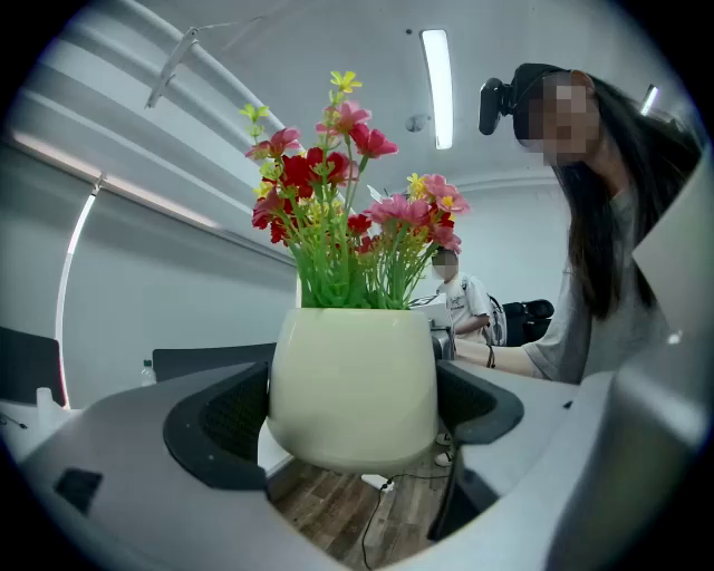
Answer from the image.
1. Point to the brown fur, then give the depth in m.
The camera can't see the brown fur from here.
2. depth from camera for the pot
0.06 m
